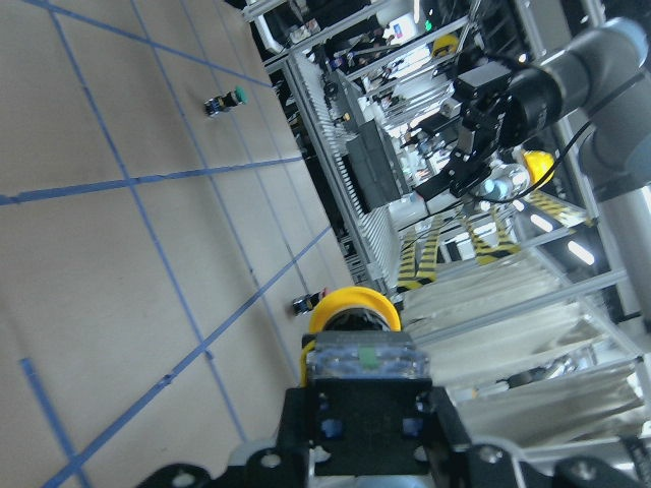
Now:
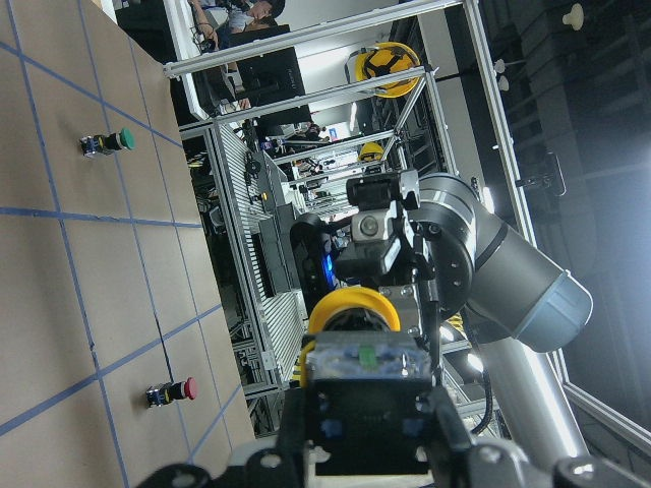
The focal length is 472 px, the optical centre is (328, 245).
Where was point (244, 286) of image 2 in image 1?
[342, 206]
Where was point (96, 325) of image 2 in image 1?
[250, 255]
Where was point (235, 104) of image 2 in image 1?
[303, 28]
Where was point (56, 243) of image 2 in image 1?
[211, 194]
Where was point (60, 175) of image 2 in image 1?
[199, 138]
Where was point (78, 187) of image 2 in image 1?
[213, 145]
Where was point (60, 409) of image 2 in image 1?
[244, 318]
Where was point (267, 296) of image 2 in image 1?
[364, 213]
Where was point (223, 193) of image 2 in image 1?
[309, 122]
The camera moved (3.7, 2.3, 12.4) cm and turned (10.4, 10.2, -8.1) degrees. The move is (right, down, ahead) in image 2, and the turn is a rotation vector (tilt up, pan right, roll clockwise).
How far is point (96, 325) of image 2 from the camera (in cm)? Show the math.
In image 1: (250, 255)
Lens distortion: small
Corrected for the turn = (250, 255) rotated by (-10.4, -10.2, 8.1) degrees = (151, 326)
Disparity in x = 151 − 96 = 55 px
Pixels from centre = 151 − 328 = -177 px
Depth = (focal length × move right − pixels from centre × move ahead) / disparity = (472 × 3.7 − (-177) × 12.4) / 55 = (1746.4 − (-2194.8)) / 55 = 3941.2 / 55 = 71.7 cm
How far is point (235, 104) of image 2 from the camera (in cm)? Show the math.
In image 1: (303, 28)
Lens distortion: small
Corrected for the turn = (303, 28) rotated by (-10.4, -10.2, 8.1) degrees = (245, 115)
Disparity in y = 115 − 104 = 11 px
Pixels from centre = 115 − 245 = -130 px
Depth = (focal length × move down − pixels from centre × move ahead) / disparity = (472 × 2.3 − (-130) × 12.4) / 11 = (1085.6 − (-1612)) / 11 = 2697.6 / 11 = 245.2 cm
